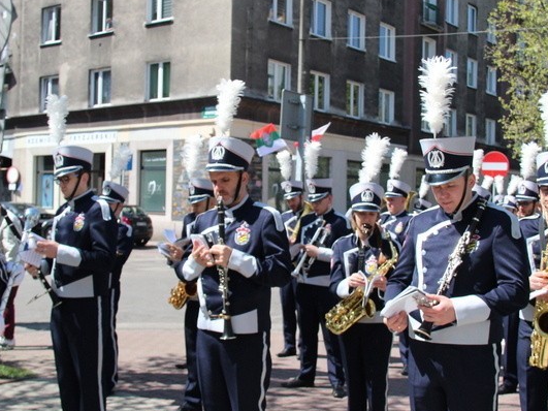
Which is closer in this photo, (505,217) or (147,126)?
(505,217)

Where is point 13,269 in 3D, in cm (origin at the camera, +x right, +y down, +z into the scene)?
(-171, 42, 521)

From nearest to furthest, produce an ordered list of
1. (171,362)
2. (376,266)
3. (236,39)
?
(376,266) < (171,362) < (236,39)

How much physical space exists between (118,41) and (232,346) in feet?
93.3

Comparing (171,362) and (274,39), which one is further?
(274,39)

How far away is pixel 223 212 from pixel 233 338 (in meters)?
0.82

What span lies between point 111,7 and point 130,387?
26.4 m

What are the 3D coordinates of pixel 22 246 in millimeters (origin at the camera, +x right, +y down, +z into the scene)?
(-1902, 308, 5982)

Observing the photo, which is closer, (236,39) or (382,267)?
(382,267)

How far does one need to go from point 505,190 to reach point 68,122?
18.8m

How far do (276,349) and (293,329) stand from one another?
1.71ft

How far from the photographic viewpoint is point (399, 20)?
123 ft

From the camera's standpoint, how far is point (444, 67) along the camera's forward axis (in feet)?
15.4

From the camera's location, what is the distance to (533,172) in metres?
10.5

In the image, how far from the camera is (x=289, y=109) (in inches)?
691

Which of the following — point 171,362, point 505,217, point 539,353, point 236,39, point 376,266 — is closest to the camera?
point 505,217

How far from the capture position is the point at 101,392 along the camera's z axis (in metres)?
5.94

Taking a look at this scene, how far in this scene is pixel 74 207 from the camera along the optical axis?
6081 millimetres

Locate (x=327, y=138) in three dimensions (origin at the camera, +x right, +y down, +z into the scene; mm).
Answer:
(2230, -2766, 33270)

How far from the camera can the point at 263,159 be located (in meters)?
30.2

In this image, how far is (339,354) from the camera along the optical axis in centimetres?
858

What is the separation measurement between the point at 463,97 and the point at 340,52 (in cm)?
1259

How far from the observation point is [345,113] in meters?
34.2
